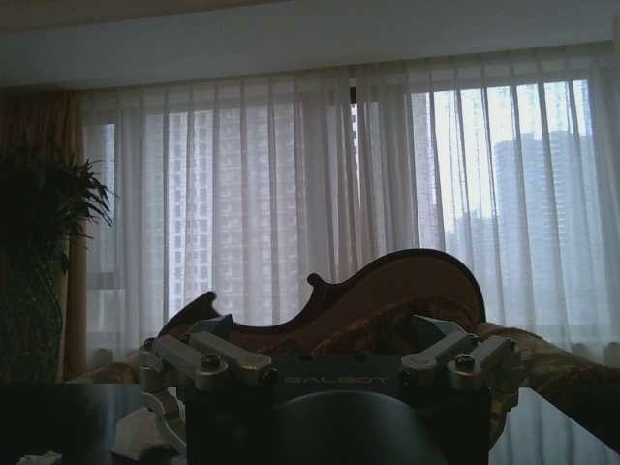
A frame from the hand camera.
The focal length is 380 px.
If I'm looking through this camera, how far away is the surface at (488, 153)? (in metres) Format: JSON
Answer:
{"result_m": 2.430}
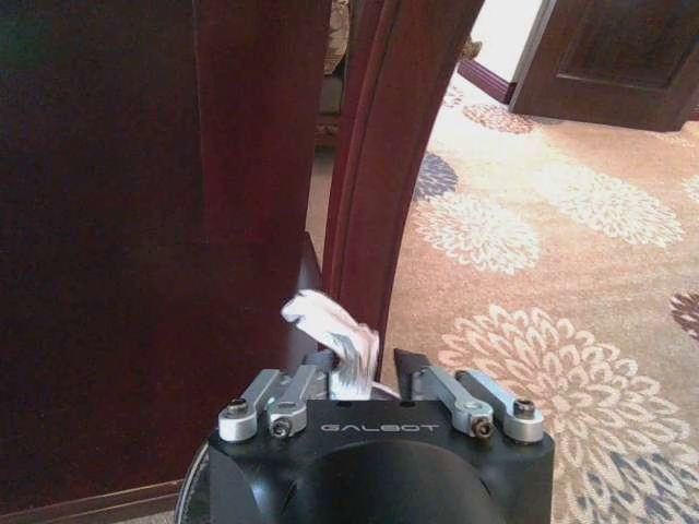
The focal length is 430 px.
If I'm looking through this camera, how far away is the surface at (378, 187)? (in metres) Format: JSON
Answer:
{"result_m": 0.363}
